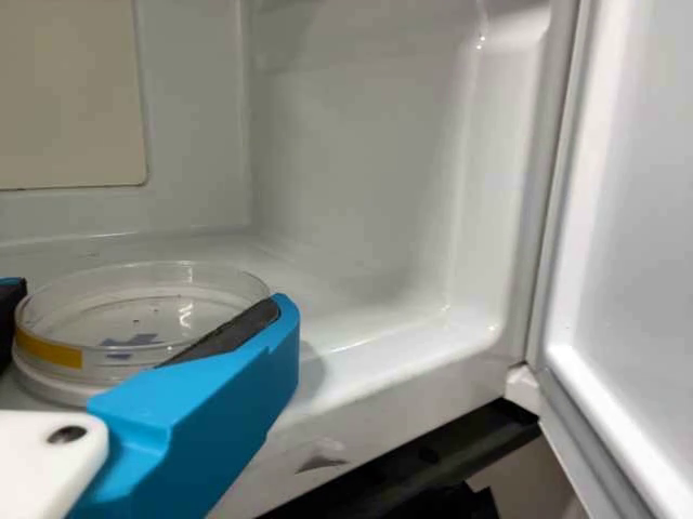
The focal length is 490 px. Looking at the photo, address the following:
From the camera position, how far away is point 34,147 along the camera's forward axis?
312 millimetres

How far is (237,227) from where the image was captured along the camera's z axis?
0.40 meters

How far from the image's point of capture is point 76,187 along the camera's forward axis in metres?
0.33

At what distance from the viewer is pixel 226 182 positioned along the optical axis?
393 millimetres

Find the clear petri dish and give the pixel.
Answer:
(119,313)

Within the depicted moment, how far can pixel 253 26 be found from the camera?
36.4 centimetres
